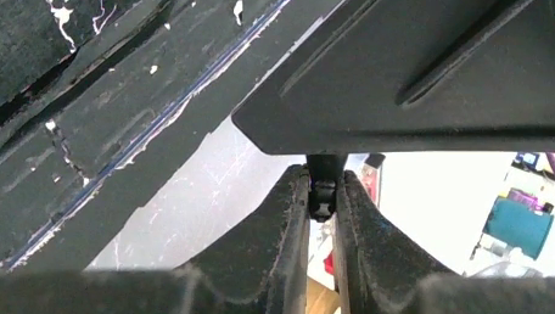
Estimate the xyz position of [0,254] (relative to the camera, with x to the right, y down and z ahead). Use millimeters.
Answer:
(-155, 54, 318)

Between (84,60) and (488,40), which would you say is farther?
(84,60)

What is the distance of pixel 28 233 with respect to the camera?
1.078 feet

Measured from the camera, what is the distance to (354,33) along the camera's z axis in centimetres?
10.8

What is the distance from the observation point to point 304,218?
0.10 meters

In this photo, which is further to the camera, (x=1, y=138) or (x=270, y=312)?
(x=1, y=138)

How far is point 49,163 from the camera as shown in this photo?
31.9 centimetres

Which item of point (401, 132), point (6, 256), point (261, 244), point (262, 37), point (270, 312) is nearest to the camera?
point (270, 312)

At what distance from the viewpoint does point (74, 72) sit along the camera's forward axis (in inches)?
11.88

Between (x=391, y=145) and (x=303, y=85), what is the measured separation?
0.02m

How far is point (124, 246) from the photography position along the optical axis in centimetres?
41.0

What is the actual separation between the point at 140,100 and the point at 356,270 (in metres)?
0.31

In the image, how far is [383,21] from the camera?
0.11 meters

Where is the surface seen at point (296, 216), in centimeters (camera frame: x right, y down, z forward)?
(0.4, 1.1, 10.1)

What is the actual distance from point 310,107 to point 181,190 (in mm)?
341

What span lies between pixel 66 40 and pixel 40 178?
84 mm

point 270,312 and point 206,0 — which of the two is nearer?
point 270,312

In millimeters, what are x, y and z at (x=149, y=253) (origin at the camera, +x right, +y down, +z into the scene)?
(-101, 76, 440)

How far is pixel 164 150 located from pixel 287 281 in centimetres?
34.1

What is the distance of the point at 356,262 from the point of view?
0.259 feet

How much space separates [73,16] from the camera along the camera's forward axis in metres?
0.28

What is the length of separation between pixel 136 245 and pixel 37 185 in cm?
11.9

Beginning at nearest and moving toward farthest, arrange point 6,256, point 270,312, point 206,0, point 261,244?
point 270,312, point 261,244, point 6,256, point 206,0
